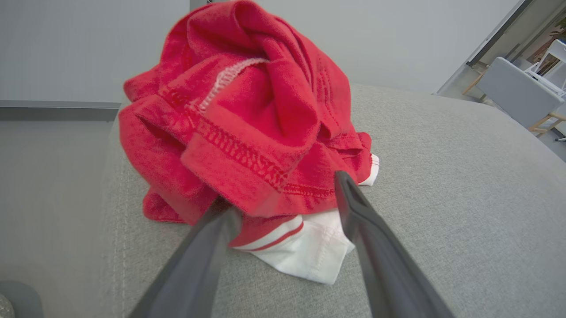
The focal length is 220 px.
[request] Give me the range from the camera to pixel 96,108.
[reply] 0.552 m
[request] In this picture, how far from the camera is pixel 54,157?
[reply] 0.500 m
[request] What's the distance from my viewpoint to pixel 480,240?
[reply] 0.213 m
[request] How far away from the viewer does pixel 393,63 sit?
[reply] 0.701 m
[request] is pixel 514,103 more distant from the lens than pixel 429,253
[reply] Yes
